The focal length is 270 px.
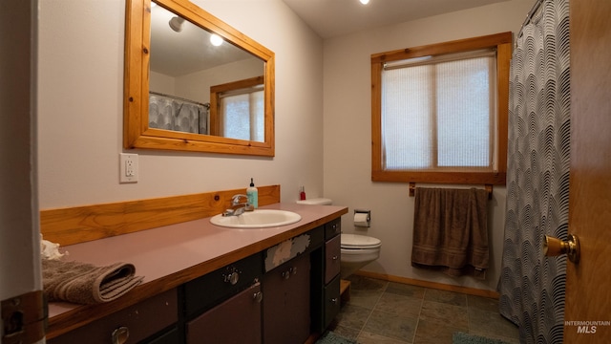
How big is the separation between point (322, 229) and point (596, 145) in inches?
46.9

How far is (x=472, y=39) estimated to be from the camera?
2254mm

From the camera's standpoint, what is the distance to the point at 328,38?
283cm

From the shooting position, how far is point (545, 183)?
132 centimetres

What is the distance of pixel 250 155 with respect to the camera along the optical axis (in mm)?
1841

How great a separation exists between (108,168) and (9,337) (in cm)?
98

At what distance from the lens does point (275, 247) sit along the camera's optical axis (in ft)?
3.79

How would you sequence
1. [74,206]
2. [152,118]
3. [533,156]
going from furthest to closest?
[533,156]
[152,118]
[74,206]

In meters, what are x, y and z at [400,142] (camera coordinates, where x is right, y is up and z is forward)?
(0.89, 0.27, 2.54)

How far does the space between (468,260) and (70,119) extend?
2.70 metres

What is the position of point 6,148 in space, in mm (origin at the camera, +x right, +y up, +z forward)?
(-293, 23, 266)

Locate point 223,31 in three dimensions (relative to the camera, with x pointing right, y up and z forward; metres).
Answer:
(-0.48, 0.83, 1.60)

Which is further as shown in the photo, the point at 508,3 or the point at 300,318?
the point at 508,3

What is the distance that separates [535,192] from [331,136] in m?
1.75

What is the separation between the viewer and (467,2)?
2203 millimetres

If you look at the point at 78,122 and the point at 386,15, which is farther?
the point at 386,15

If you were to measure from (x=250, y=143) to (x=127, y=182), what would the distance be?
81 centimetres

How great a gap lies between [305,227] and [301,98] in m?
1.47

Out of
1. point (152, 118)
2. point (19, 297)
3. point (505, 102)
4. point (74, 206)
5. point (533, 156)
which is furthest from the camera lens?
point (505, 102)

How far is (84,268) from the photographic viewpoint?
631 millimetres

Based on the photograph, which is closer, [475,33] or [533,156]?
[533,156]

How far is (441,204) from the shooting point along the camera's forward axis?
7.63 feet

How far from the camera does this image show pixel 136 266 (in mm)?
747
